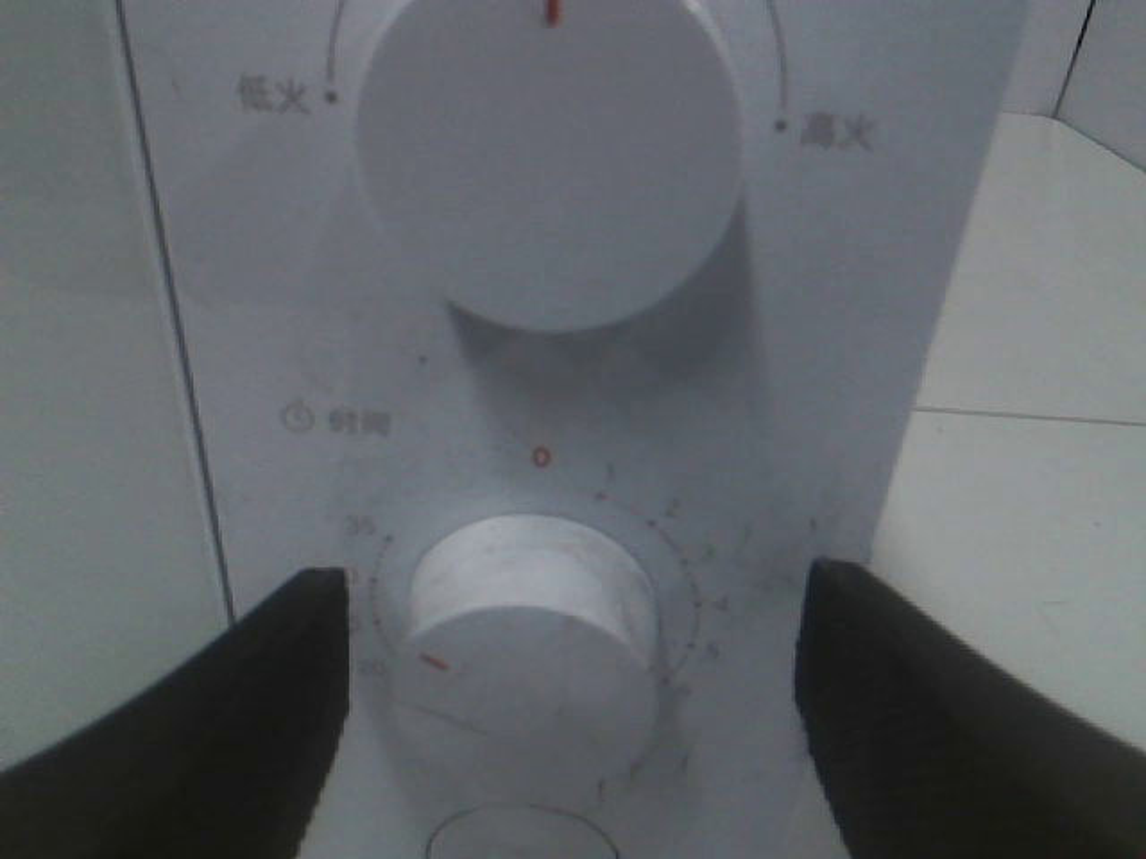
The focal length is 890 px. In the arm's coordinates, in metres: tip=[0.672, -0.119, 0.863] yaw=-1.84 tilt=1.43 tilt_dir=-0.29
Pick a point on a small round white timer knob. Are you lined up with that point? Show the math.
Small round white timer knob: at (529, 636)
Spot straight below the gripper: (574, 629)
Offset right in the image ≈ -0.006 m
Offset up in the image ≈ -0.006 m
Image right, in the arm's axes = (cos(yaw), sin(yaw)) = (cos(-1.84), sin(-1.84)) = (-0.266, -0.964)
Image up, in the arm's axes = (-sin(yaw), cos(yaw)) = (0.964, -0.266)
Move = offset right × image right + offset up × image up = -0.006 × (-0.266, -0.964) + (-0.006) × (0.964, -0.266) = (-0.004, 0.007) m
Goal = tip + move = (0.672, -0.119) + (-0.004, 0.007) = (0.668, -0.112) m
Distance to move = √((-0.004)² + 0.007²) = 0.008 m
Lined up (within 0.02 m)? 0.008 < 0.02, so yes
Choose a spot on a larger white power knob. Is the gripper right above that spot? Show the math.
Larger white power knob: at (547, 153)
Spot straight below the gripper: (574, 629)
Offset right in the image ≈ -0.010 m
Offset up in the image ≈ -0.006 m, ignoring height (the point only appears above the landing spot because of the viewpoint)
Image right, in the arm's axes = (cos(yaw), sin(yaw)) = (cos(-1.84), sin(-1.84)) = (-0.266, -0.964)
Image up, in the arm's axes = (-sin(yaw), cos(yaw)) = (0.964, -0.266)
Move = offset right × image right + offset up × image up = -0.010 × (-0.266, -0.964) + (-0.006) × (0.964, -0.266) = (-0.003, 0.011) m
Goal = tip + move = (0.672, -0.119) + (-0.003, 0.011) = (0.669, -0.108) m
Distance to move = √((-0.003)² + 0.011²) = 0.011 m
Lined up (within 0.02 m)? 0.011 < 0.02, so yes
